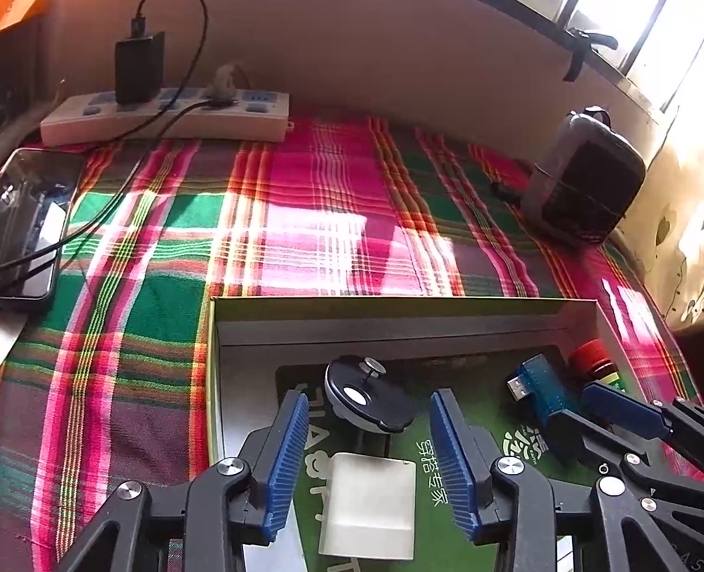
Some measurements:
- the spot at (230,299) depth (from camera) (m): 0.133
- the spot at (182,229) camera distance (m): 0.197
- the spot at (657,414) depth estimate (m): 0.124
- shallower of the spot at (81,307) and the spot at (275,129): spot at (81,307)
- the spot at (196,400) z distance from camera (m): 0.136
